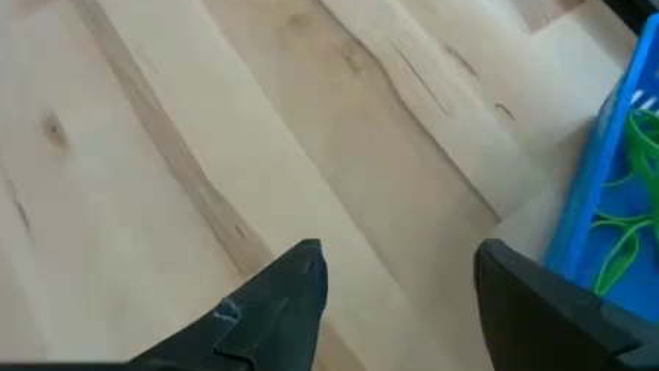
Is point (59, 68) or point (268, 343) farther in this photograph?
point (59, 68)

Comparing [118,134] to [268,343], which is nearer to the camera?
[268,343]

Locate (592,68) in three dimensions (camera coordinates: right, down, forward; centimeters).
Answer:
(13.6, -6.1, 23.7)

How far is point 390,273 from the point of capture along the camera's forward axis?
20.8 centimetres

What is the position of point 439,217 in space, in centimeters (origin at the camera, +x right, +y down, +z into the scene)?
(5.0, 1.4, 21.5)

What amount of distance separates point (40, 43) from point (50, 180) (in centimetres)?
7.3

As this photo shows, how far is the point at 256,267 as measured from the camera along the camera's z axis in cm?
21.0

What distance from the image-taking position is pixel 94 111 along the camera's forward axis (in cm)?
23.3

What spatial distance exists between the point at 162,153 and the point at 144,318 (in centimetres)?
7.3

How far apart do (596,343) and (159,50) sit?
0.768ft

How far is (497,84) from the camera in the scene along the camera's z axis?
0.770ft

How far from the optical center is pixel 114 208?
0.219 metres

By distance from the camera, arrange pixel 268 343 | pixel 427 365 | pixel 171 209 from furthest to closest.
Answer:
pixel 171 209 > pixel 427 365 > pixel 268 343

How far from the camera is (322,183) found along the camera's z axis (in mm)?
221

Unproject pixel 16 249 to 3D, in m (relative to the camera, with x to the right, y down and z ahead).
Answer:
(-0.134, 0.027, 0.214)

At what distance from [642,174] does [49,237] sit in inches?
10.35

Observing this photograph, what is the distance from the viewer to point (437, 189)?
0.719 feet

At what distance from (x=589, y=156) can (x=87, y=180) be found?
0.223m

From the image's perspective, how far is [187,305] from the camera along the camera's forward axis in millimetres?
206

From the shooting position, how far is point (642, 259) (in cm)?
20.2

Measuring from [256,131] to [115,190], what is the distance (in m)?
0.068

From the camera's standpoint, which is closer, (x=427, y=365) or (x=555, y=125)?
(x=427, y=365)

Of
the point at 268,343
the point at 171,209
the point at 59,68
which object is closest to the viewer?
the point at 268,343
